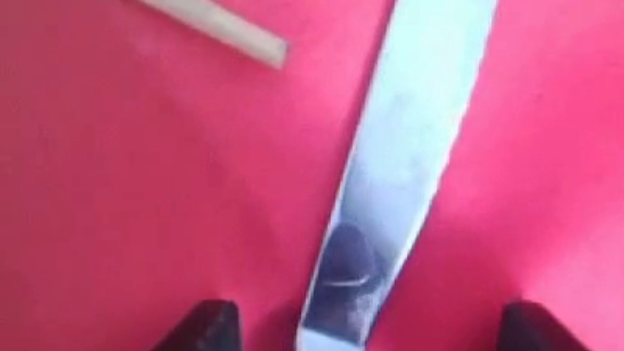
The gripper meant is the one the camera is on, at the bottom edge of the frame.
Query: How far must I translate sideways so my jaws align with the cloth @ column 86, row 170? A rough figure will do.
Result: That's 0.04 m left.
